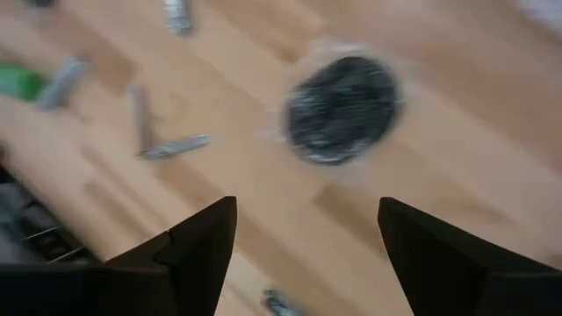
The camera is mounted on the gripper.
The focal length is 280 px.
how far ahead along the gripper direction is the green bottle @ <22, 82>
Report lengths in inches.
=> Around 9.2 in forward.
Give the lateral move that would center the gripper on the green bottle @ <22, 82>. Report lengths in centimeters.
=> Estimate: 30.5 cm to the left.
